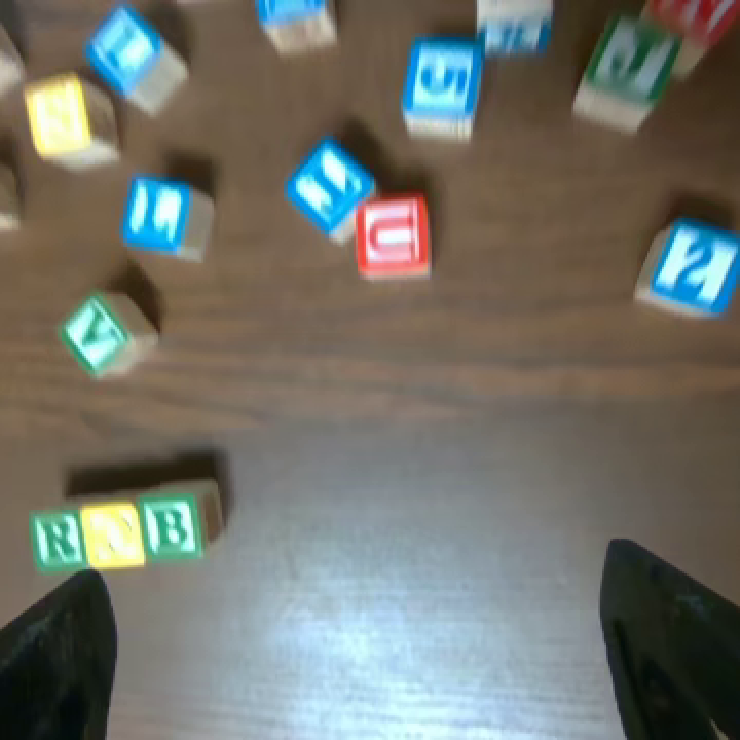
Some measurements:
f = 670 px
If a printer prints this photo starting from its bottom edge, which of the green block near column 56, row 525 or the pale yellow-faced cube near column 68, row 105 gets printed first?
The green block

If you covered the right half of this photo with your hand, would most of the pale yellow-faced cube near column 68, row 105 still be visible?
Yes

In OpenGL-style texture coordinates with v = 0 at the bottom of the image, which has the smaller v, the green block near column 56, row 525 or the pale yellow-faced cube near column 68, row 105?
The green block

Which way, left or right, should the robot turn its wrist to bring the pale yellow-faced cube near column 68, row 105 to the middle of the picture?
Left

